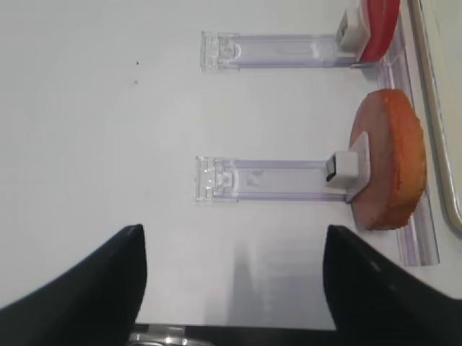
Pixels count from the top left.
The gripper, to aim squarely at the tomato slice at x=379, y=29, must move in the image up.
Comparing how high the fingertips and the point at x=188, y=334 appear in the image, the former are higher.
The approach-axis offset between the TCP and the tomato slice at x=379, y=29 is 19 centimeters.
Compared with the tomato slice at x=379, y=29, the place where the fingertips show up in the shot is lower.
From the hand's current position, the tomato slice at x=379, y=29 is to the right.
